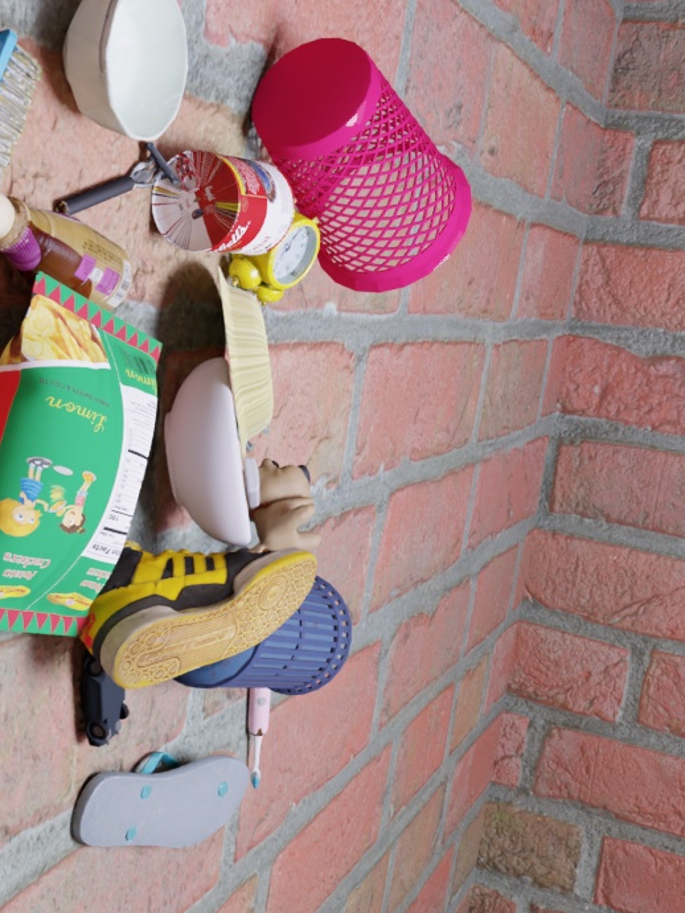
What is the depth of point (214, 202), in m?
1.039
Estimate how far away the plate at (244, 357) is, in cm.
114.7
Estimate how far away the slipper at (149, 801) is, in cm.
124.9
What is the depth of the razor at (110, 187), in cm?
97.7
